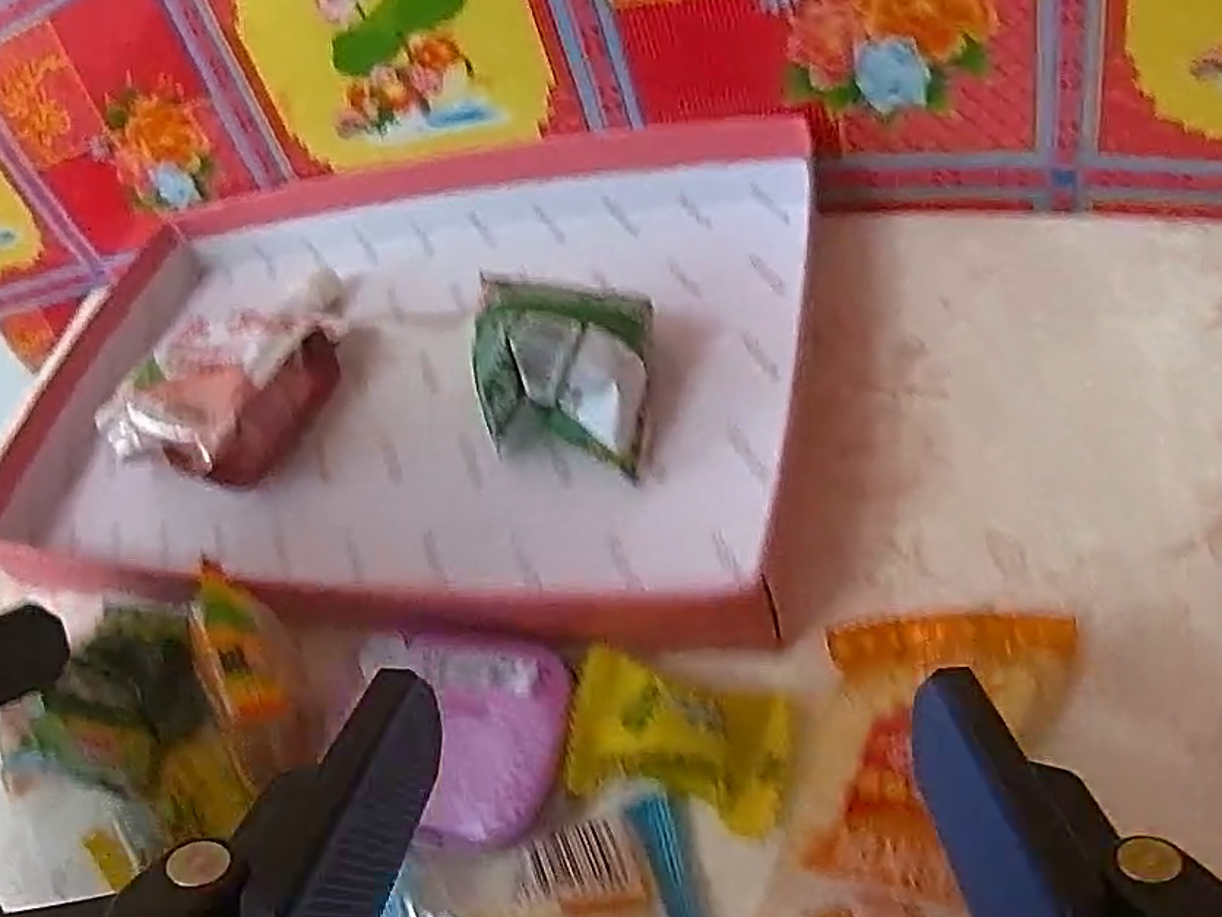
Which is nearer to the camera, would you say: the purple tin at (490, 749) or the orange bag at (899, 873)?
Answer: orange bag
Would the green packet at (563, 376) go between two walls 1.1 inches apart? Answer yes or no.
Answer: No.
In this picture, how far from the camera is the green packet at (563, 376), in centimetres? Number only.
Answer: 22.4
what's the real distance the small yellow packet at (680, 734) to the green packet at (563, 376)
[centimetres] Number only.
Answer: 9.8
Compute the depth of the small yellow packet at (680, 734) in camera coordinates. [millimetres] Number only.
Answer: 165
